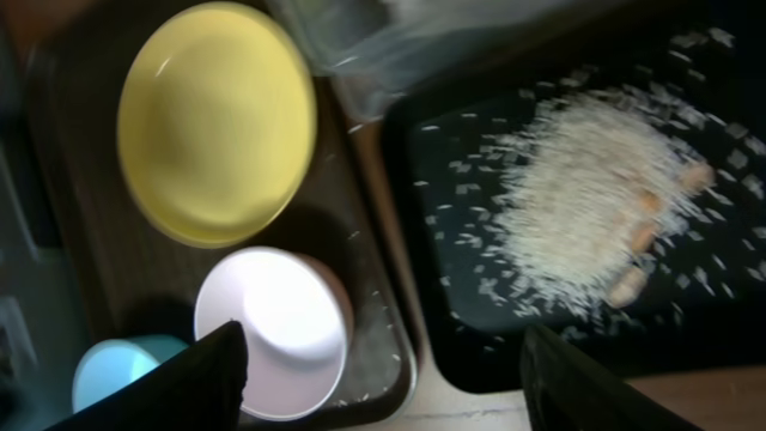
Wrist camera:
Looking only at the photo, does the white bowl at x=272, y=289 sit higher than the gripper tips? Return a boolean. True.
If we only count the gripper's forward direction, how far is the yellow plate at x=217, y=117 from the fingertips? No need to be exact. 0.25 m.
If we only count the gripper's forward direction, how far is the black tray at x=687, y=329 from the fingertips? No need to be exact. 0.11 m.
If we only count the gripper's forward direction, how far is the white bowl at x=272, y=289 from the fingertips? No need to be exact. 0.18 m.
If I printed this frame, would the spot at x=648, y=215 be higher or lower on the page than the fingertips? Higher.
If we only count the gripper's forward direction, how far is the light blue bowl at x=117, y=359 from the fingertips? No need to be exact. 0.18 m.
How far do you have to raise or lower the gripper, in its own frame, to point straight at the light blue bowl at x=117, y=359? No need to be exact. Down: 0.19 m.
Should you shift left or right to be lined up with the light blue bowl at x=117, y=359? Left.
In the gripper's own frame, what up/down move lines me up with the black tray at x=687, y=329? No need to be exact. Down: 0.09 m.
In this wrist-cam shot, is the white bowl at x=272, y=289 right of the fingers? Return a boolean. False
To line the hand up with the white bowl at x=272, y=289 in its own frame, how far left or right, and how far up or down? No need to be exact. Left: 0.09 m, then down: 0.11 m.
